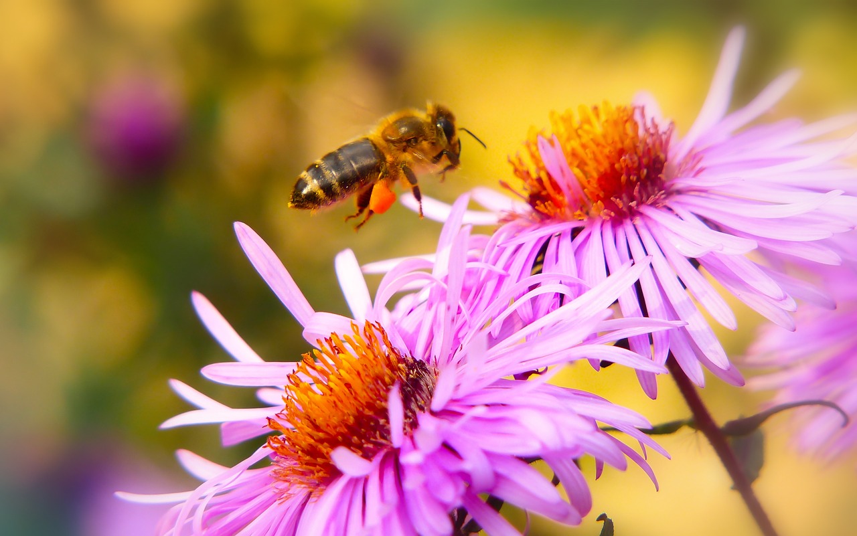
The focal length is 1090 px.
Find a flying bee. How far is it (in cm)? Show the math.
Position in the image: (383, 162)
Opposite edges: (289, 205), (462, 128)
Span in the image = sqrt((462 - 289)^2 + (205 - 128)^2) = 189 px
Physical span ≈ 1.3 cm
Distance from the camera = focal length * physical span / span in the image = 1090 * 1.3 / 189 = 7.5 cm
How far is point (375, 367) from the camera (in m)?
0.058
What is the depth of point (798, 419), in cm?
7.3
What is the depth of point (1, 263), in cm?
10.7
